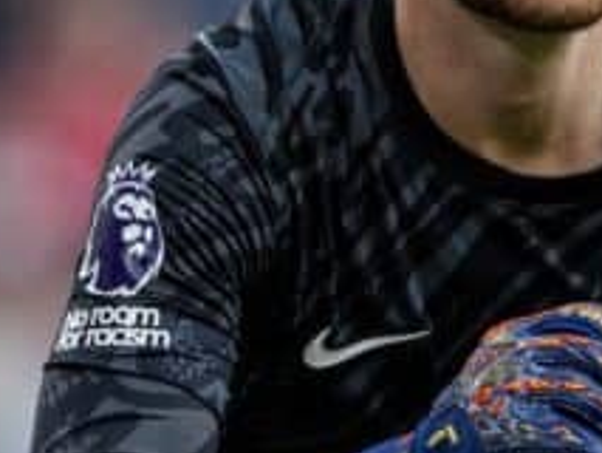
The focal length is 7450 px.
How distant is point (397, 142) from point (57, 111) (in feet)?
30.0

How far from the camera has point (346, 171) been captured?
32.2 feet

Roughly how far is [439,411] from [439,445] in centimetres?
8

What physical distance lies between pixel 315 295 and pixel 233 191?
285mm

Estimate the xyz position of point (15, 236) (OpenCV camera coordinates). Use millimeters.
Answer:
(-720, 25, 18802)

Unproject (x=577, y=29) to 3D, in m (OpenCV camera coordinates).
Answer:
(0.36, -0.25, 9.66)

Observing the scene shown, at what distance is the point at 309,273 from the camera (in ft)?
32.0

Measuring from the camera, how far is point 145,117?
9.70 meters

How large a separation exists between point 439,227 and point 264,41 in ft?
1.20

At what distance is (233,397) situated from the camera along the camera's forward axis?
990cm

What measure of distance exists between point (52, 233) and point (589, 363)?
411 inches

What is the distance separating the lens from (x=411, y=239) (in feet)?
32.3

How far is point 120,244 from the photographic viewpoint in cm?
948

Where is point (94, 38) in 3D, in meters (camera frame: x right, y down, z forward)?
(-0.53, -0.49, 19.29)

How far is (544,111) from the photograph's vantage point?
996cm

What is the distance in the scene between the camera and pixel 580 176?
9972mm

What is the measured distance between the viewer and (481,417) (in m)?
8.27

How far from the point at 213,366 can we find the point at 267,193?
427mm
